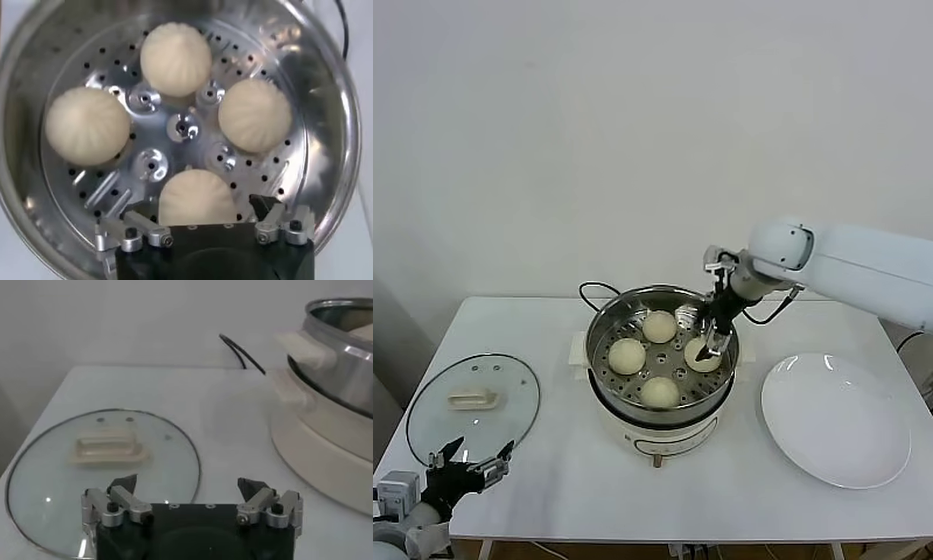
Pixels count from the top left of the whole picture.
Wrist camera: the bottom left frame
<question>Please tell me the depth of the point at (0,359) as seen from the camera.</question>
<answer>Roughly 610 millimeters</answer>
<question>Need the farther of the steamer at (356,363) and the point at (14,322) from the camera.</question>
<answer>The point at (14,322)</answer>
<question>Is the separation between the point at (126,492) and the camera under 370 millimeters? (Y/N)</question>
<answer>Y</answer>
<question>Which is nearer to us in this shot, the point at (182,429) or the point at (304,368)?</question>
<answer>The point at (304,368)</answer>
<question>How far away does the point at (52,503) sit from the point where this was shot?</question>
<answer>Roughly 320 millimeters</answer>
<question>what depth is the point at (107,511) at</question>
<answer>Roughly 146 millimeters</answer>
